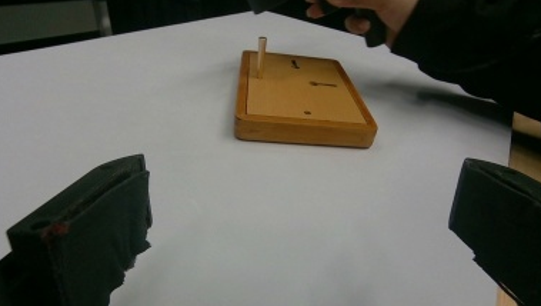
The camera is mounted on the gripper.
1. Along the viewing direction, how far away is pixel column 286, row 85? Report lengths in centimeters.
about 31.1 centimetres
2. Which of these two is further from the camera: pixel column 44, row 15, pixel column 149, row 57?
pixel column 44, row 15
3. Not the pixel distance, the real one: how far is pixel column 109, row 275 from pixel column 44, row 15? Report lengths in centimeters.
about 162.3 centimetres
